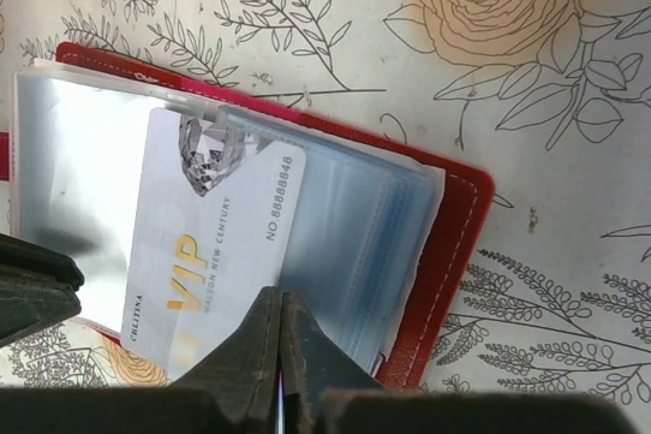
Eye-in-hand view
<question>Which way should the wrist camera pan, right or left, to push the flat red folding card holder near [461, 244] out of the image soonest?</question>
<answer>left</answer>
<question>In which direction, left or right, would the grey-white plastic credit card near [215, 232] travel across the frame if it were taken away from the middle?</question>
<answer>left</answer>
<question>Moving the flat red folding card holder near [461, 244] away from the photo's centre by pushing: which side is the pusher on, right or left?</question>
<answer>left</answer>
